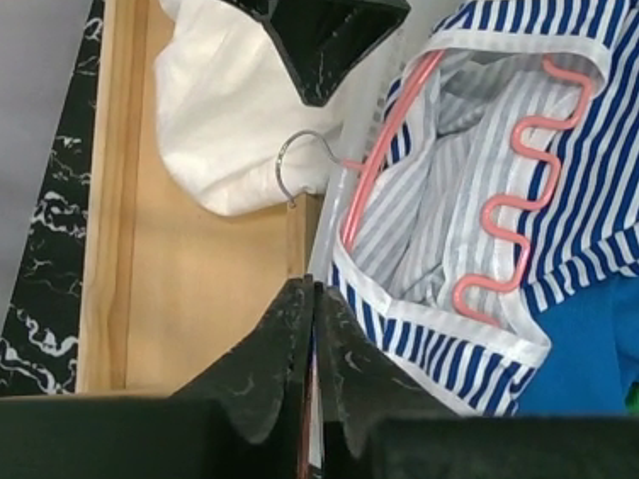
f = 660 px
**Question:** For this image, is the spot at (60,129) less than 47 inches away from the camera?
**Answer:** yes

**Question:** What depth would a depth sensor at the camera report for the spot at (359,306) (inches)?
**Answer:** 16

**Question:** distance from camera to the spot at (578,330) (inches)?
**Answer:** 13

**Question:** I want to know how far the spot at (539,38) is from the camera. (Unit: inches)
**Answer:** 14

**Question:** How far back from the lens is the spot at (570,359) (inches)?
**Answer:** 13

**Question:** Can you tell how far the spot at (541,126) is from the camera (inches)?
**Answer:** 14

